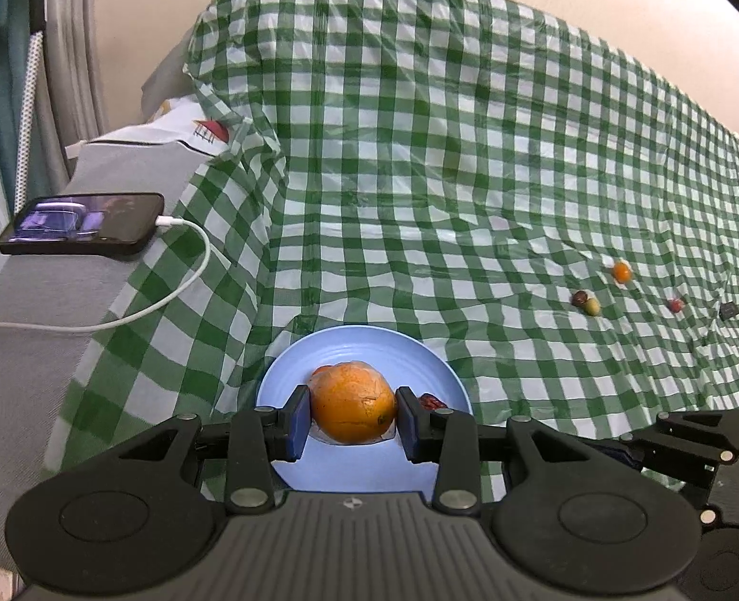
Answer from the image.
camera distance the small orange fruit at x=621, y=272 minus pixel x=165, y=141 - 8 in
the light blue plate at x=366, y=340 distance from lens - 15 in
range to pixel x=524, y=236 - 23 in
depth to the green fruit together at x=592, y=306 - 19 in
the small orange fruit at x=621, y=272 ↔ the green checked cloth at x=462, y=180 distance - 14 in
deeper object, the phone at x=82, y=223 vs the large orange at x=353, y=402 - the phone
depth of the green checked cloth at x=462, y=180 - 24 in
more distant of pixel x=560, y=237 / pixel x=395, y=269 - pixel x=560, y=237
